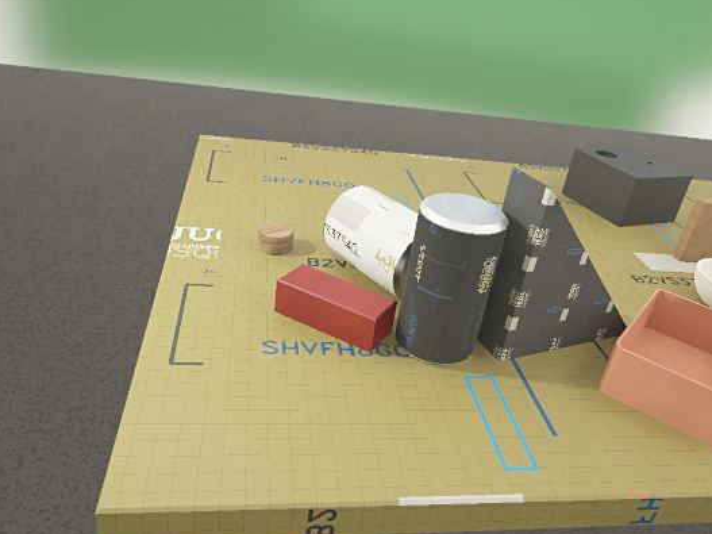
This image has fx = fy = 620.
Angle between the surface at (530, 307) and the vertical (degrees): 0
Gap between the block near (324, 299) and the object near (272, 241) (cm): 7.3
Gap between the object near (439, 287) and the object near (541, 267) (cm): 0.8
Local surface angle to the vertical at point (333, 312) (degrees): 0
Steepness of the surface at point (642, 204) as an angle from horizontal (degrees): 90
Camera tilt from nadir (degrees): 62
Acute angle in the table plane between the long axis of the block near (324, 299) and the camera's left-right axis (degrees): 29
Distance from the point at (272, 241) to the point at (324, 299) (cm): 13.5
